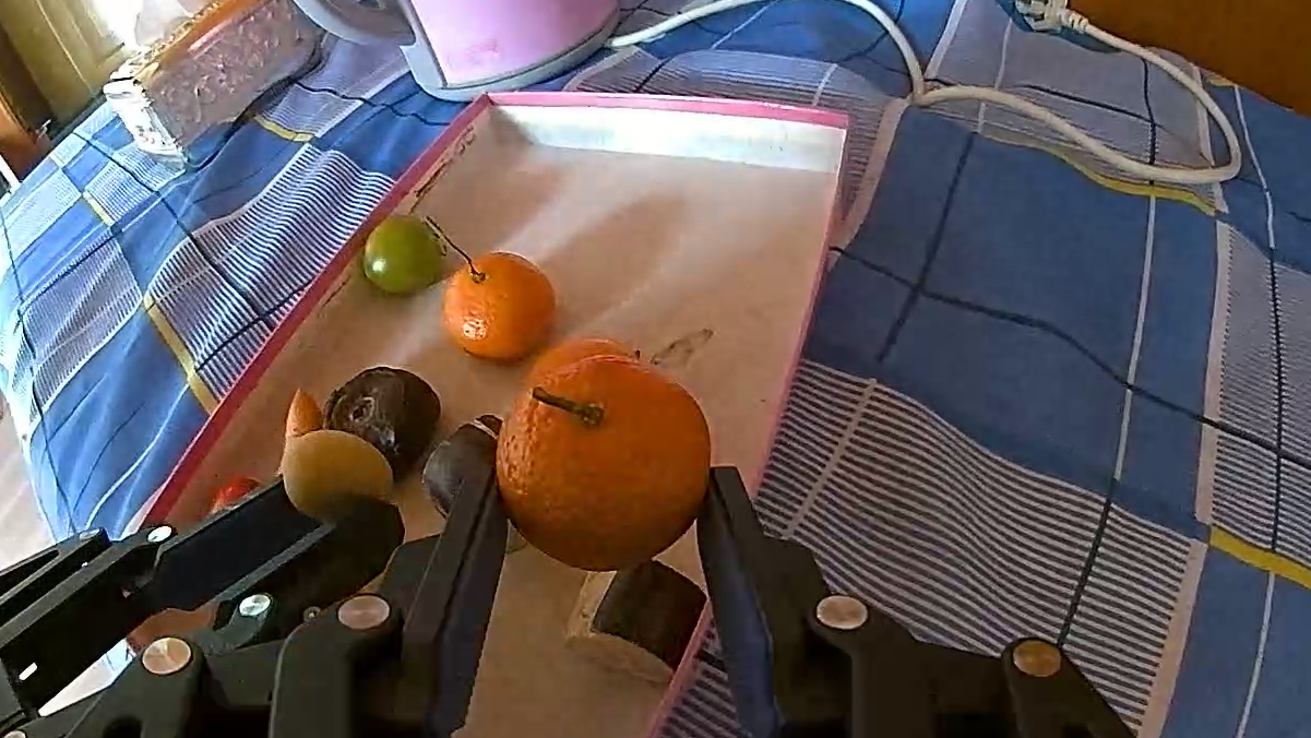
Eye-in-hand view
Suppose the blue checked cloth at (963, 461) gets nudged to the right in the picture; would it end up more centred?
Answer: No
Which would a lidar pulse from the camera bounce back from later: the large orange at (605, 451) or the green fruit at (405, 254)?
Answer: The green fruit
